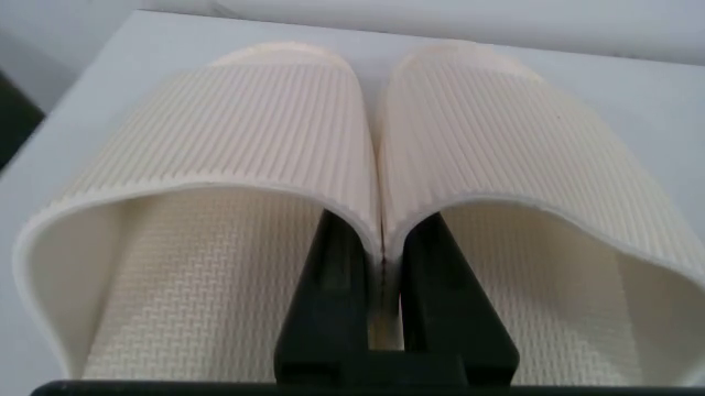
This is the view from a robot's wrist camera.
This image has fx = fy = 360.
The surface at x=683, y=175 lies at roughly 23.6 cm from the camera.
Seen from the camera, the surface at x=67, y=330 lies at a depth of 13.8 cm.
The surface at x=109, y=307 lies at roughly 15.1 cm from the camera.
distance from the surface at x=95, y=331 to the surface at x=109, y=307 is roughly 1.0 cm
